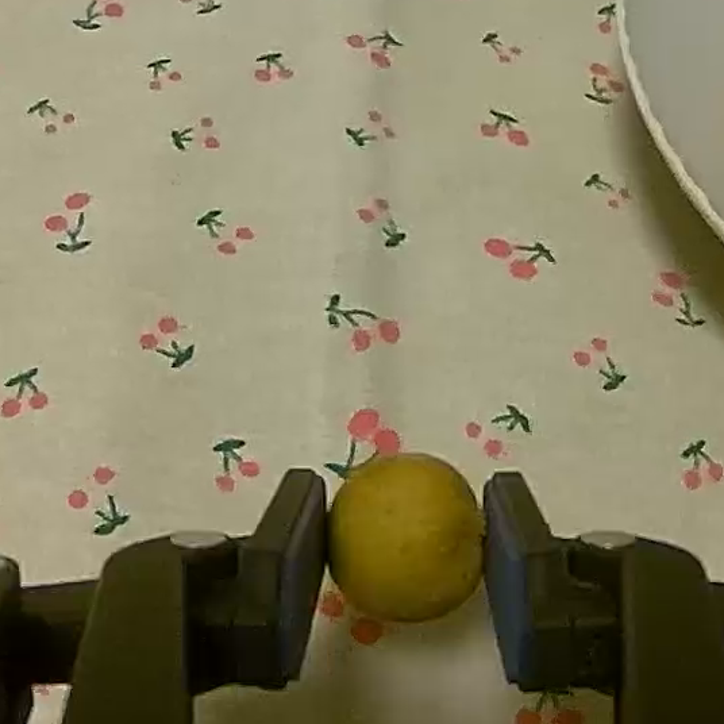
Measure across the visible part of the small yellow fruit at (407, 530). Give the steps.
Actual span ≈ 2.5 cm
Edge pixels: (407, 453), (407, 623)
Span in pixels = 623 - 453 = 170 px
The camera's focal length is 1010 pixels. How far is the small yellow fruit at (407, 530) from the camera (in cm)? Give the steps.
Distance from the camera = focal length · actual span / span in pixels = 1010 · 2.5 / 170 = 14.9 cm
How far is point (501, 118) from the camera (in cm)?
28.1
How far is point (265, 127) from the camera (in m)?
0.259
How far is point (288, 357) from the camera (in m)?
0.220
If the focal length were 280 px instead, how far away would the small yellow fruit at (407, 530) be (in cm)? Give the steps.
Distance from the camera = focal length · actual span / span in pixels = 280 · 2.5 / 170 = 4.1 cm
